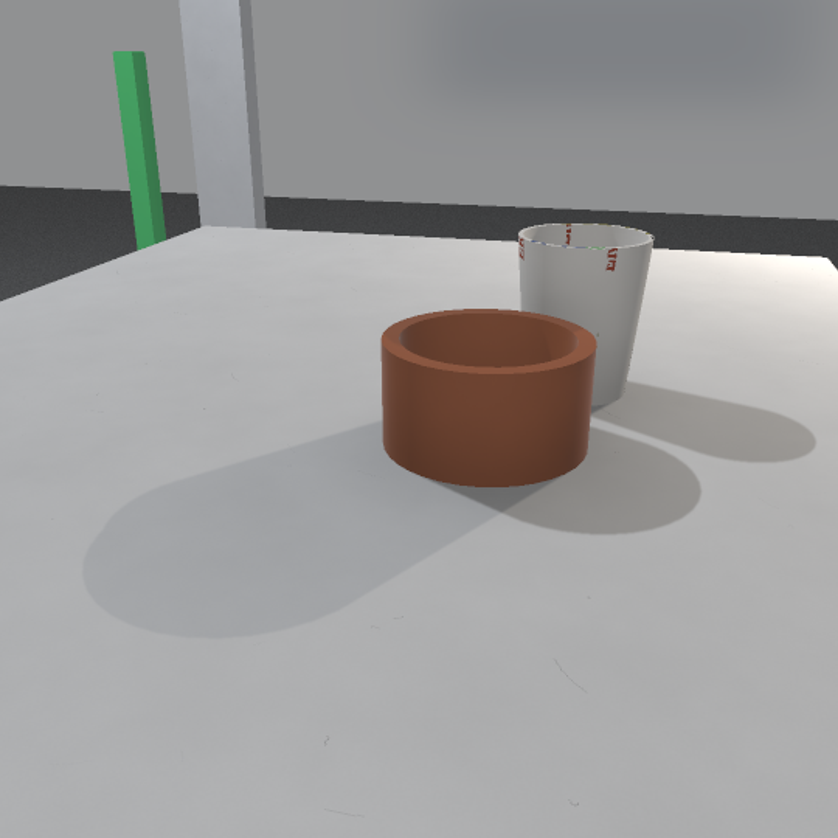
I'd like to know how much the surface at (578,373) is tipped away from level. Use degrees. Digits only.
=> 90
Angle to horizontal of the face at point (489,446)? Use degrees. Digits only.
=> 90
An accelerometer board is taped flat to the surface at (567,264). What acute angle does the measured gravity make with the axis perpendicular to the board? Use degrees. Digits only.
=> 86
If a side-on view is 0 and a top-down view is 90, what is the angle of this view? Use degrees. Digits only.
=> 23
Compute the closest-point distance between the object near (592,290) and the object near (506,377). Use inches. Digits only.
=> 0.3
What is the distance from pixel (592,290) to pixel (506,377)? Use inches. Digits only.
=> 3.7
